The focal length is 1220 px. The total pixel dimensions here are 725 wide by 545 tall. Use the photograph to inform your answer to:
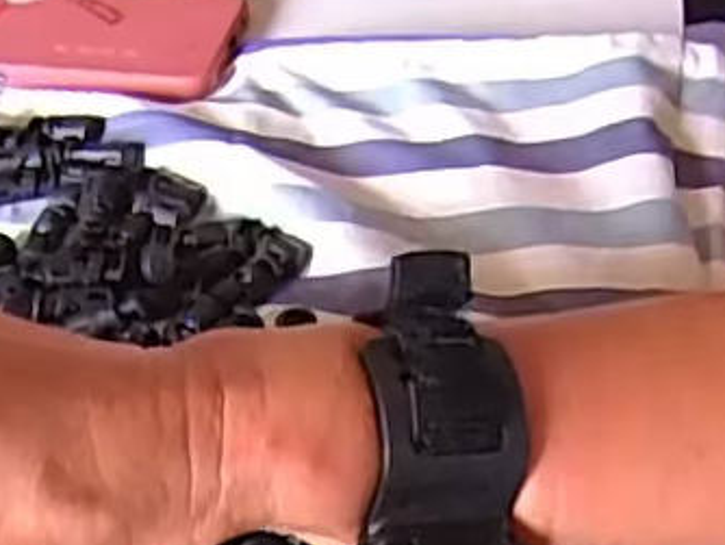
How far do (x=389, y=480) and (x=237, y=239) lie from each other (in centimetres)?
17.0

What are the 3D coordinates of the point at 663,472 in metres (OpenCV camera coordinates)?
(0.070, 0.046, 0.296)

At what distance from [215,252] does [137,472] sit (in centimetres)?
17.5

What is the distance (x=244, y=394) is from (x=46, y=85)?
0.924 ft

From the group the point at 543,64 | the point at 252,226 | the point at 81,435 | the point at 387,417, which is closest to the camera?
the point at 81,435

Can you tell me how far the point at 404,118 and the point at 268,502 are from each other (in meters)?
0.24

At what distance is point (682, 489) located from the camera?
297 millimetres

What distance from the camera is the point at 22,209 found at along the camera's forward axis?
0.45m

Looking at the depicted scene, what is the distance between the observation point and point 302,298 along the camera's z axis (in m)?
0.41

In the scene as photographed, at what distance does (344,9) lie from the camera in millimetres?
583

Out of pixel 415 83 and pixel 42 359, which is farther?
pixel 415 83

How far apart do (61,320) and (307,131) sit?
13.3 cm

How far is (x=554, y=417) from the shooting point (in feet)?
0.96

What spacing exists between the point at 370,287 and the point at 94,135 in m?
0.14

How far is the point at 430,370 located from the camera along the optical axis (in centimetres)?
28.1

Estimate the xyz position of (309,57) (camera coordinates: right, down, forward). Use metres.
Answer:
(-0.022, -0.090, 0.508)

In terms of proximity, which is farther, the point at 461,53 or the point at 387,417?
the point at 461,53

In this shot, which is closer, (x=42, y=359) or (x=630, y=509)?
(x=42, y=359)

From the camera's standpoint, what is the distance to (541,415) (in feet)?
0.96

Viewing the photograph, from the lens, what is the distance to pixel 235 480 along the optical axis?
26.0 cm

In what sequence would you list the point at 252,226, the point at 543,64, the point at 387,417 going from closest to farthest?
1. the point at 387,417
2. the point at 252,226
3. the point at 543,64

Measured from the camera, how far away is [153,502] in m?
0.25

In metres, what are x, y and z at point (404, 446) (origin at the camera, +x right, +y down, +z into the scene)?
(0.009, 0.038, 0.274)
